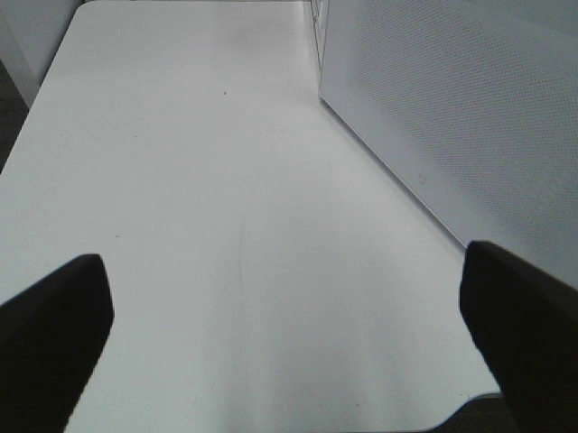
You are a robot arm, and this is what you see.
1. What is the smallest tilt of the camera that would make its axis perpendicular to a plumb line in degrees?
53 deg.
